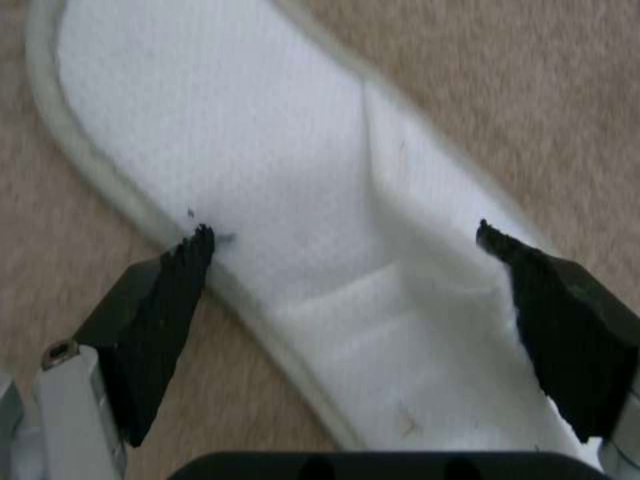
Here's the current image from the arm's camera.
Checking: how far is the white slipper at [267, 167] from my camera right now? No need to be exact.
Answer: 5 inches from the camera.
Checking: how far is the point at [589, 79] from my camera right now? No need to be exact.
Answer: 9 inches from the camera.
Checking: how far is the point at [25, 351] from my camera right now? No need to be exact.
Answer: 4 inches from the camera.
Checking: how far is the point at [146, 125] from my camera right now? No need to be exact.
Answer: 4 inches from the camera.
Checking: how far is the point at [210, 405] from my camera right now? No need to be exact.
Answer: 4 inches from the camera.
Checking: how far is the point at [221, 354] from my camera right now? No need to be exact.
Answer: 5 inches from the camera.
